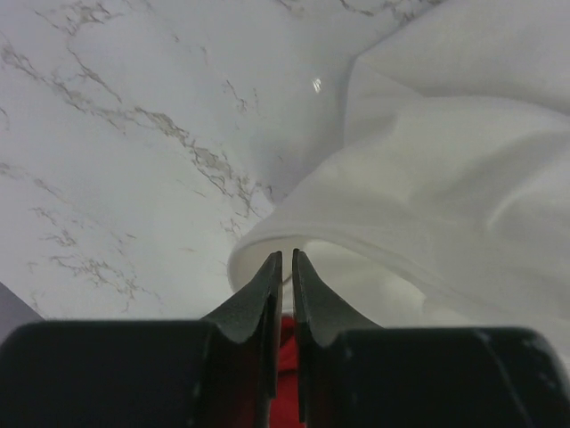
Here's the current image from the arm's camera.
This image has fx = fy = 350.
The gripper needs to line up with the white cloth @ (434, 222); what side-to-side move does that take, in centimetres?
8.4 centimetres right.
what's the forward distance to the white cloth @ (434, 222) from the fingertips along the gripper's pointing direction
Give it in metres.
0.043 metres.
